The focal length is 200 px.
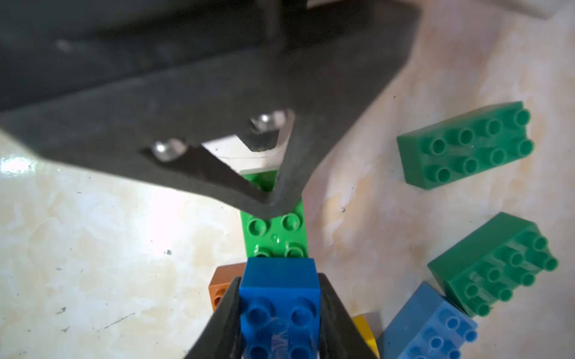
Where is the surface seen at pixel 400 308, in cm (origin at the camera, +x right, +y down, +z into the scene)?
(9.0, 9.5, 15.3)

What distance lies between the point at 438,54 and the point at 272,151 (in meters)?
0.119

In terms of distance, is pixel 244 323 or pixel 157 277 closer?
pixel 244 323

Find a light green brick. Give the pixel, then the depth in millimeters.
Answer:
(275, 230), 100 millimeters

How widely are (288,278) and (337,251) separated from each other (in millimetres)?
71

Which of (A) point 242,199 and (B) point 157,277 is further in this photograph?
(B) point 157,277

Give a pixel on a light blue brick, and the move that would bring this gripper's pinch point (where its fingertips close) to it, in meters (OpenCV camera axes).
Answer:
[429,326], offset (0.098, 0.044, 0.039)

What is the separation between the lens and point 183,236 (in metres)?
0.138

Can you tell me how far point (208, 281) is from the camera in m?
0.143

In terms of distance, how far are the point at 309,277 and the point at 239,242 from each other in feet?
0.225

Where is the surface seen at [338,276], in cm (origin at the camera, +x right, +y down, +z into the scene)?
(4.2, 7.0, 14.7)

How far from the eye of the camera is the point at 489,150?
115mm

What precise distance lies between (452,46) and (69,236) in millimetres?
274

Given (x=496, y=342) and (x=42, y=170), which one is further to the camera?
(x=496, y=342)

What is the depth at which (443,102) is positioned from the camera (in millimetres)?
131

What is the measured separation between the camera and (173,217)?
0.445ft

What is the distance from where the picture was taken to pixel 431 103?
131 mm

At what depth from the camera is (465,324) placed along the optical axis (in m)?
0.134

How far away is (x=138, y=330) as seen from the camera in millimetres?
146
